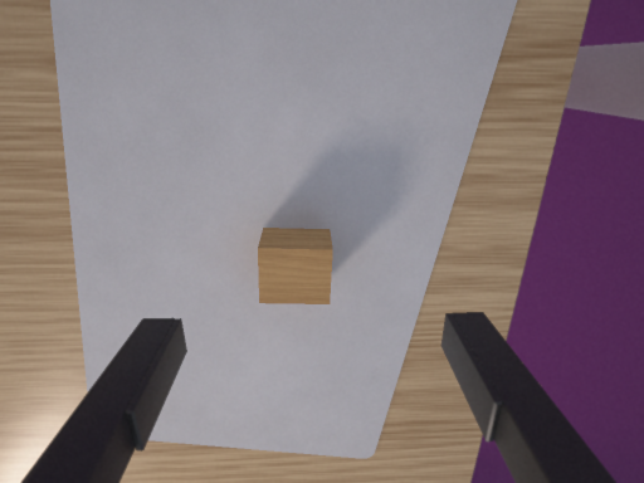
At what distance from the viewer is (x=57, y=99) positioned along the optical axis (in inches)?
9.74

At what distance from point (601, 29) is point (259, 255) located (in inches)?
45.75

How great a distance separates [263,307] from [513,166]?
0.212 m

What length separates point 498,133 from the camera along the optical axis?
0.265 meters

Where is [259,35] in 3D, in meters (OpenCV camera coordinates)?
(-0.037, -0.123, 0.236)

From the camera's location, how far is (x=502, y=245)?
30.0 centimetres

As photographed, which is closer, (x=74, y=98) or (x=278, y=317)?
(x=74, y=98)

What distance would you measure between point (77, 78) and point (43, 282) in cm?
15.5

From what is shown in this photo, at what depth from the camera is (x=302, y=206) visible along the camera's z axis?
0.280 m

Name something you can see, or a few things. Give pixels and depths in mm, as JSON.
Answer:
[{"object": "block", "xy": [294, 266], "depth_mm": 260}]

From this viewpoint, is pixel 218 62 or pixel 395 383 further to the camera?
pixel 395 383

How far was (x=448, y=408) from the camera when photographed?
36.7 cm

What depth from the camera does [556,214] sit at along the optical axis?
1.178m

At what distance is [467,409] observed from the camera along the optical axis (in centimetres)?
36.8

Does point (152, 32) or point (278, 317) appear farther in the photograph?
point (278, 317)

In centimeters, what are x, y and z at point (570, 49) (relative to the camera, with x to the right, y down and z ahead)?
(15.5, -11.9, 24.6)

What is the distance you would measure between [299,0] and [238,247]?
164 mm

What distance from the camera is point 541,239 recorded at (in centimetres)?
121.1
